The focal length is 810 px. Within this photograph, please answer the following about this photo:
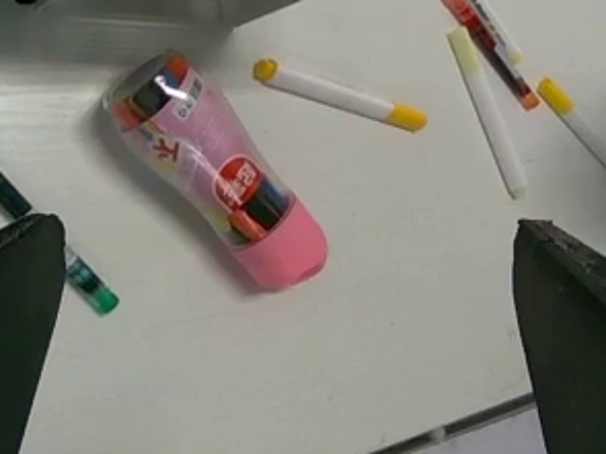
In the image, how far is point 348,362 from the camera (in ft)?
1.505

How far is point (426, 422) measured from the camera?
0.494 metres

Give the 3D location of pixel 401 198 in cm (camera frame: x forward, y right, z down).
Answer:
(49.0, 6.0, -1.8)

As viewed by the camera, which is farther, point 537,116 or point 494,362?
point 537,116

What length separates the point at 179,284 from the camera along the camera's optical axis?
39.6cm

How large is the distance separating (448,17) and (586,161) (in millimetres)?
172

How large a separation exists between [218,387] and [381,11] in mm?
242

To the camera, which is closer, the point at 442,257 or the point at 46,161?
the point at 46,161

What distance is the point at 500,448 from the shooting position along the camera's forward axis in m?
0.529

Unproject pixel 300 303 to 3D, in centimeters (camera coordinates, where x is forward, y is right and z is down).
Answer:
(44.1, -0.1, 4.0)

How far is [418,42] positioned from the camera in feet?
1.657

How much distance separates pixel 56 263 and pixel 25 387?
0.079ft

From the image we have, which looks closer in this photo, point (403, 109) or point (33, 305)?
point (33, 305)

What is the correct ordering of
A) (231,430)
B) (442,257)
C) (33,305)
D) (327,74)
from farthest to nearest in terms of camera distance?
1. (442,257)
2. (327,74)
3. (231,430)
4. (33,305)

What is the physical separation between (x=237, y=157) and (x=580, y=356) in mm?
269

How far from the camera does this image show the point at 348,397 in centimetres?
45.8

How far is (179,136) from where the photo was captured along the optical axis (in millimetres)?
353

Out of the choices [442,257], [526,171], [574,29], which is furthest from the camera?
[574,29]

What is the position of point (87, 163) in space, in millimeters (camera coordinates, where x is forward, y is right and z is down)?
(369, -99, -30)

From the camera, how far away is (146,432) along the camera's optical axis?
0.384 meters

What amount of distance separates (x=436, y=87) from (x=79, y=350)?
277 millimetres

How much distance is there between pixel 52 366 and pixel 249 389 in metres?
0.104

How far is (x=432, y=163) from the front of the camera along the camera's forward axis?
1.666 feet
